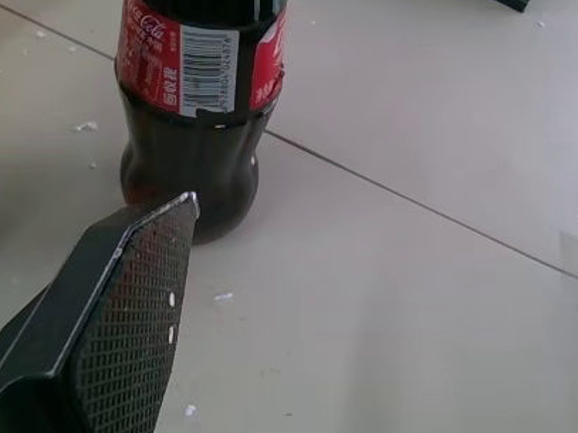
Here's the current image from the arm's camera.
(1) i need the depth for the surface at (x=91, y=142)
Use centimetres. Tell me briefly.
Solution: Along the camera's viewing axis, the surface at (x=91, y=142) is 27.2 centimetres out.
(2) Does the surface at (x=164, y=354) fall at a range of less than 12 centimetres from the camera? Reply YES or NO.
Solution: YES
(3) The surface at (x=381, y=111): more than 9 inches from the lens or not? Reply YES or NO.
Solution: YES
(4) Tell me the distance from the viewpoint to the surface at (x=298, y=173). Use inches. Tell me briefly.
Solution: Measured from the camera, the surface at (x=298, y=173) is 11.6 inches away.
